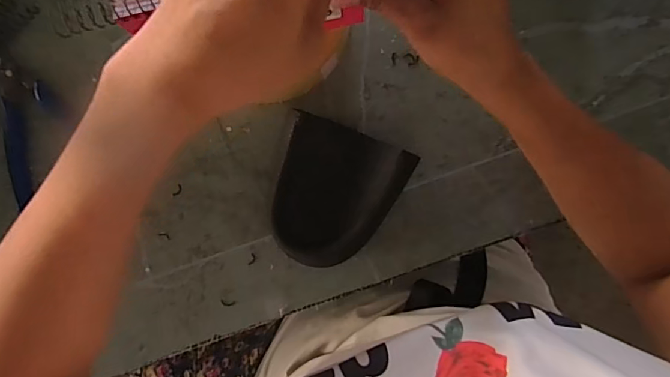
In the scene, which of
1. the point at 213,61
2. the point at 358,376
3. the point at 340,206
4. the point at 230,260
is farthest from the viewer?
the point at 230,260

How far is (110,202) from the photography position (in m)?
0.210

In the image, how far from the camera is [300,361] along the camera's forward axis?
399 mm

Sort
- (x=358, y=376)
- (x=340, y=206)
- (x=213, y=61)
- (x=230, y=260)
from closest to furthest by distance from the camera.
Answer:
(x=213, y=61) → (x=358, y=376) → (x=340, y=206) → (x=230, y=260)

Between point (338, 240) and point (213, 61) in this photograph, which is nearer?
point (213, 61)

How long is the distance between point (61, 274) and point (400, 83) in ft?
0.845

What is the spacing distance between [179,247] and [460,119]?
0.800ft

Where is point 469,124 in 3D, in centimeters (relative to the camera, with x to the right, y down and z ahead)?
(10.5, -5.0, 36.2)

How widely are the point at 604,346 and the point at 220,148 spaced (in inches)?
11.17

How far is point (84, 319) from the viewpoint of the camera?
23.8cm

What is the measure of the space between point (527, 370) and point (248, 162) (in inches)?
9.37

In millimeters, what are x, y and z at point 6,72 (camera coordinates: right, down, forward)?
(-253, -89, 360)

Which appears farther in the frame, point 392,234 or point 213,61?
point 392,234

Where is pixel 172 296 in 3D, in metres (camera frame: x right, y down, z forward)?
(-0.132, 0.087, 0.377)

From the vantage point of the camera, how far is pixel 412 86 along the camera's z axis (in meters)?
0.358

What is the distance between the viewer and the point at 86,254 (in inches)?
8.63

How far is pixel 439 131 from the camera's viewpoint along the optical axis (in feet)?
1.183

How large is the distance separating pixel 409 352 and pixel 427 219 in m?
0.125

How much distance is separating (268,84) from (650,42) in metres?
0.312

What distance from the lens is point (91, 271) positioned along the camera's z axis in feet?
0.738

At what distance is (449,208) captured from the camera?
0.365 metres

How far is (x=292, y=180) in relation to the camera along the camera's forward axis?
1.113ft

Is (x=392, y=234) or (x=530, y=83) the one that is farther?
(x=392, y=234)
